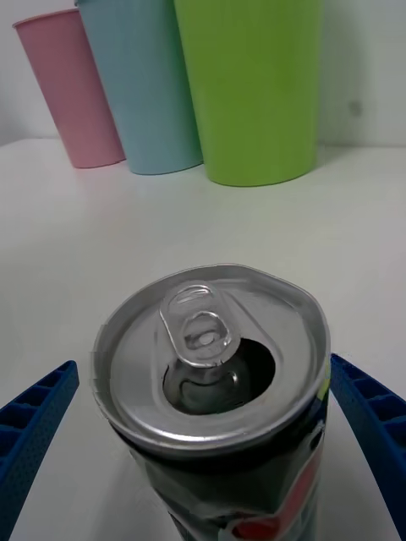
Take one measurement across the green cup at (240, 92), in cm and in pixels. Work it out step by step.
Real size: about 13.9 cm
Endpoints: (192, 92), (316, 92)
Size in pixels = 316 - 192 = 124 px
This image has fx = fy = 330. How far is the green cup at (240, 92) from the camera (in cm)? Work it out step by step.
Distance from the camera = focal length * real size / size in pixels = 330 * 13.9 / 124 = 37.0 cm
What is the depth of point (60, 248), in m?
0.354
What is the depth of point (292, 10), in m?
0.303
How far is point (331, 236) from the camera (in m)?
0.285
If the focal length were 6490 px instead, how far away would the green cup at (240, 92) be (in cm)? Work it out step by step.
Distance from the camera = focal length * real size / size in pixels = 6490 * 13.9 / 124 = 727.5 cm
